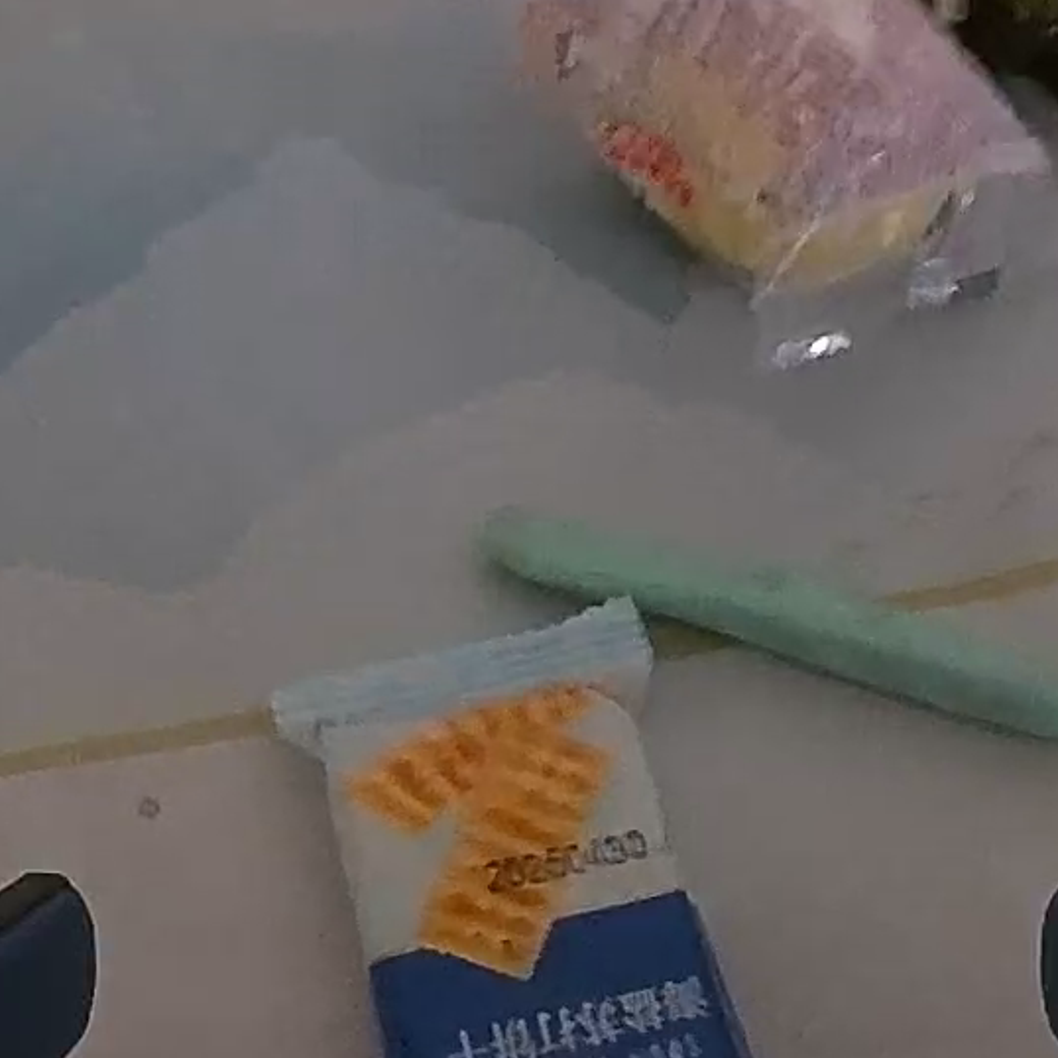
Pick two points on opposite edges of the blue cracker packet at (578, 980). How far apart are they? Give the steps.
Real size ≈ 4.3 cm
Edges: (377, 1038), (710, 943)
Size in pixels = √((710 - 377)² + (1038 - 943)²) = 346 px
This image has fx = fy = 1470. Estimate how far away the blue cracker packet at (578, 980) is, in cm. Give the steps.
Distance from the camera = focal length × real size / size in pixels = 1470 × 4.3 / 346 = 18.3 cm
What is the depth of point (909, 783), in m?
0.21
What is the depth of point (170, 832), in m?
0.20
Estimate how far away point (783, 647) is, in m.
0.22
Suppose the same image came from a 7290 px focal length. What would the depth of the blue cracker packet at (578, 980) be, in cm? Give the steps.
Distance from the camera = focal length × real size / size in pixels = 7290 × 4.3 / 346 = 90.6 cm
